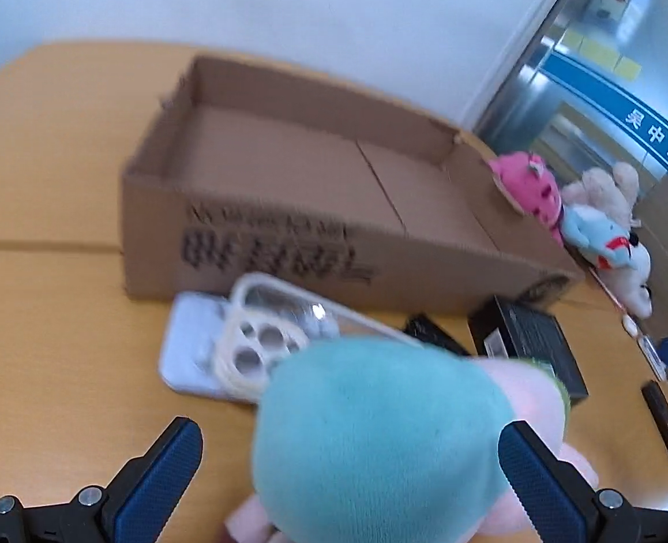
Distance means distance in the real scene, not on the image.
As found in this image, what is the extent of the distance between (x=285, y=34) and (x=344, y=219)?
85.2 centimetres

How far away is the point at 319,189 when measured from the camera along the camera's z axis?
0.384 metres

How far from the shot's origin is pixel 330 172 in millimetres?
423

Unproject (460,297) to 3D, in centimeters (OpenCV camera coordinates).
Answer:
(11.2, 2.2, 30.1)

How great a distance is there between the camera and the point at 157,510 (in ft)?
0.230

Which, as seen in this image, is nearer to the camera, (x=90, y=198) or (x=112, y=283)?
(x=112, y=283)

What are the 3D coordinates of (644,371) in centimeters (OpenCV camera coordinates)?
(60.1, 17.1, 47.0)

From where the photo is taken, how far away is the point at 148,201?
164 mm

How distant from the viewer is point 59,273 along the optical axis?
0.200 m

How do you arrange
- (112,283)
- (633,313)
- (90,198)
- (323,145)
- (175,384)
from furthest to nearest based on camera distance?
(633,313) > (323,145) > (90,198) > (112,283) > (175,384)

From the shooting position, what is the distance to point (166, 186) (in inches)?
6.37

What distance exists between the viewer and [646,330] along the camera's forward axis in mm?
587

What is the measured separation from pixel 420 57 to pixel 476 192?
0.649 m

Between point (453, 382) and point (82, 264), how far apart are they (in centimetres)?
25.1

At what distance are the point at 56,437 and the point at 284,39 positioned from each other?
3.195 feet

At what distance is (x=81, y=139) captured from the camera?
30.6 cm

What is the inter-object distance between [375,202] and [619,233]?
20.77 inches

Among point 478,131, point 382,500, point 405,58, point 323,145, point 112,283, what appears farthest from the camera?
point 478,131

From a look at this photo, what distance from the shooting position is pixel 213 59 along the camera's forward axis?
39.3cm

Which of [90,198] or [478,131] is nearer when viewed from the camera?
[90,198]

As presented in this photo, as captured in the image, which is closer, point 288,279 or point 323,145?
point 288,279

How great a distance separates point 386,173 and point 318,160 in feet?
0.348

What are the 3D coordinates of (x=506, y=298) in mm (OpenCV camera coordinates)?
(169, 23, 319)
